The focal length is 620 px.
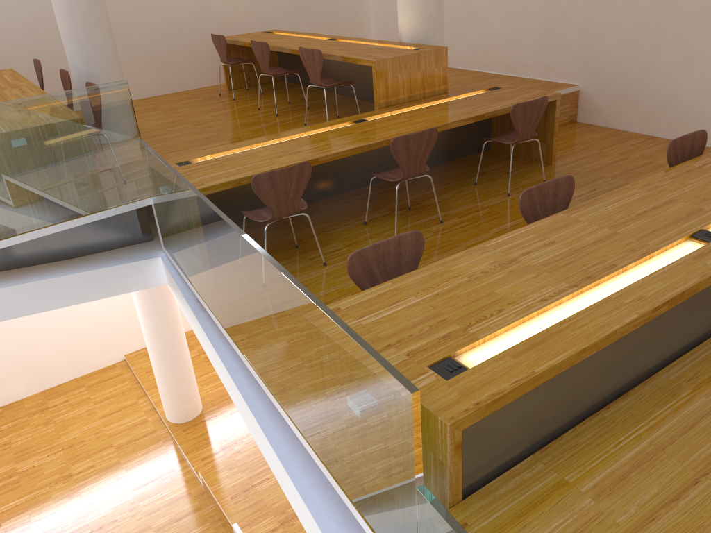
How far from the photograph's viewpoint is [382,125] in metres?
4.53

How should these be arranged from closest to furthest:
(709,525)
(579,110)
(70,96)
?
(709,525), (70,96), (579,110)

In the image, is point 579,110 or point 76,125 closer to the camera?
point 76,125

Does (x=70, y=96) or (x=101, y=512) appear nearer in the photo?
(x=70, y=96)

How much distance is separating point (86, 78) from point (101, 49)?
279 millimetres

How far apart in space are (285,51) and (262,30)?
2.29 metres

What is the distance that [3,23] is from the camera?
6.43m

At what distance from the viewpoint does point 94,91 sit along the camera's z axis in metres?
3.76

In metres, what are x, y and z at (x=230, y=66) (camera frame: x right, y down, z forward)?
(-1.40, -2.23, 6.86)

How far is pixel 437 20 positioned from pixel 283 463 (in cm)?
432

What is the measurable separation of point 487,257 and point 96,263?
2842 mm

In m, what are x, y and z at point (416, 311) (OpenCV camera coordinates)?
(0.21, 0.16, 2.17)

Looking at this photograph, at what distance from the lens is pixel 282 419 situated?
3.01 metres

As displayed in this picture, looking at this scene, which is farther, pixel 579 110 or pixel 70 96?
pixel 579 110

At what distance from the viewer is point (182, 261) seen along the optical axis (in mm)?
3846

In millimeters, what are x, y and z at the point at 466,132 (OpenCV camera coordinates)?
(1005, -1213, 5587)

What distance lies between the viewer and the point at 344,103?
6.38 metres

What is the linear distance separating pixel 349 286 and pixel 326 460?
1446 mm

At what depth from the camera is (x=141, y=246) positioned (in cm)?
448

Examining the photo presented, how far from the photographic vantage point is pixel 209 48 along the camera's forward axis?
25.3 ft

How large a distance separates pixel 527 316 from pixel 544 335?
5.0 inches

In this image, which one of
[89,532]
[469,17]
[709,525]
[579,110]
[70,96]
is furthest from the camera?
[469,17]

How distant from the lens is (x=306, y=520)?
8.75 feet
